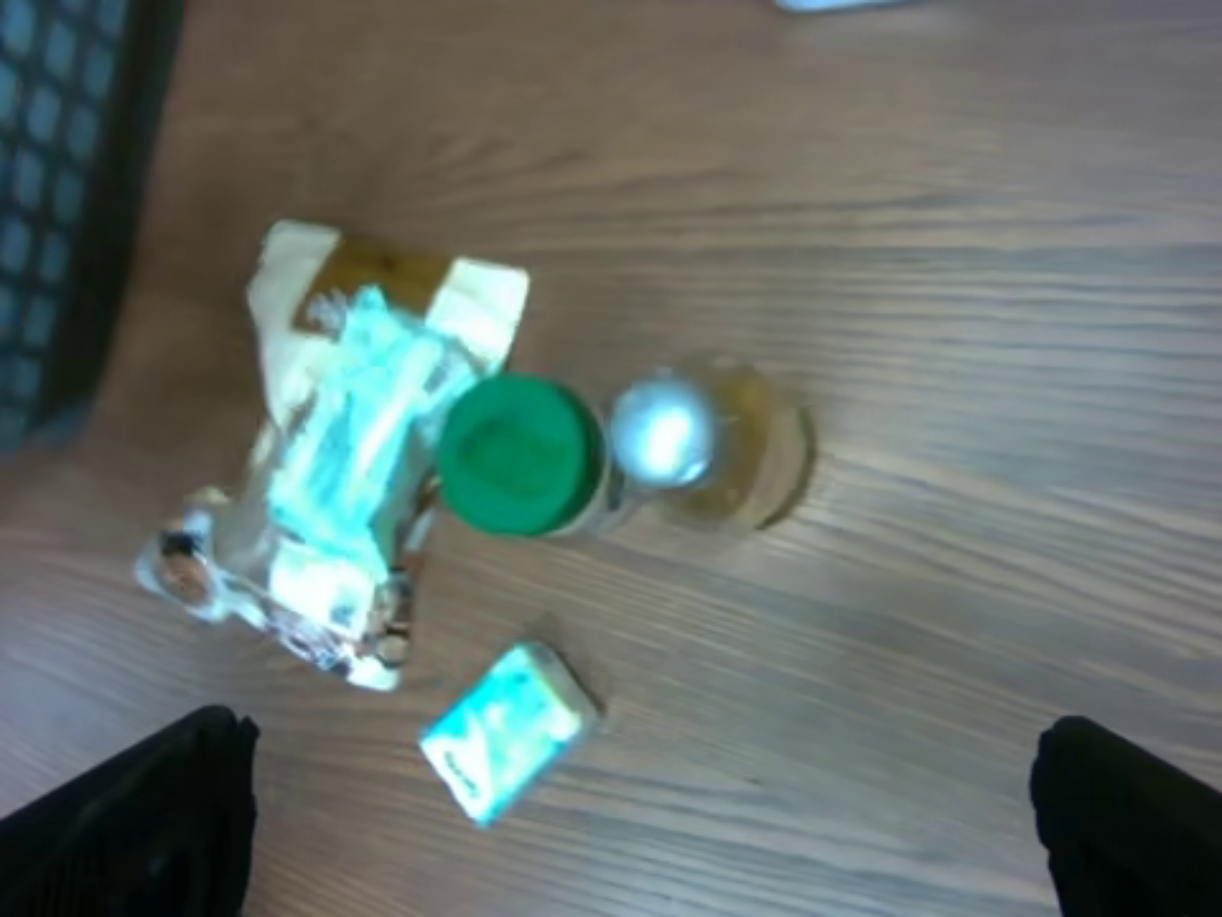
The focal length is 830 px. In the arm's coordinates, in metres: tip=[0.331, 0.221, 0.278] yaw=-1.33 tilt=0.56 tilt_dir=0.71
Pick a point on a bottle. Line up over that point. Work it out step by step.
Bottle: pixel (533, 485)
Where the gripper would land: (840, 574)
Offset right in the image ≈ -0.113 m
Offset up in the image ≈ 0.037 m
Image right, in the arm's axes = (cos(yaw), sin(yaw)) = (cos(-1.33), sin(-1.33)) = (0.238, -0.971)
Image up, in the arm's axes = (-sin(yaw), cos(yaw)) = (0.971, 0.238)
Move = offset right · image right + offset up · image up = -0.113 · (0.238, -0.971) + 0.037 · (0.971, 0.238) = (0.009, 0.119) m
Target = tip + move = (0.331, 0.221) + (0.009, 0.119) = (0.340, 0.340) m
Distance to move = √(0.009² + 0.119²) = 0.119 m
Already lined up (within 0.02 m)? 0.119 ≥ 0.02, so no
